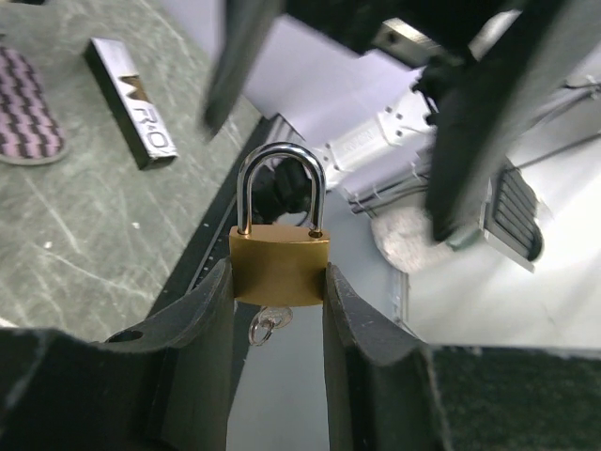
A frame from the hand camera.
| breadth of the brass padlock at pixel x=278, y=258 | 0.03 m |
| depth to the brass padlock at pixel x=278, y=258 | 0.13 m |
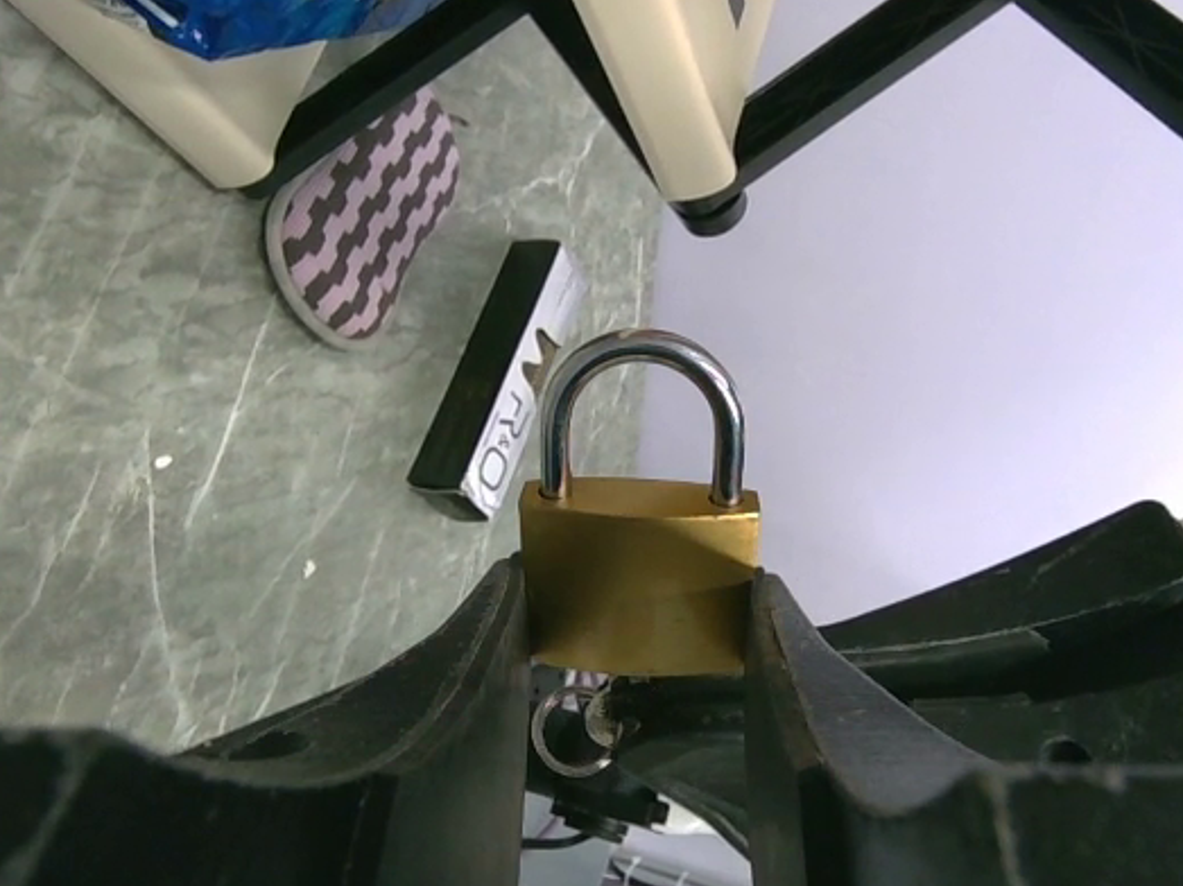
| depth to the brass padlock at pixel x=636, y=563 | 0.14 m |
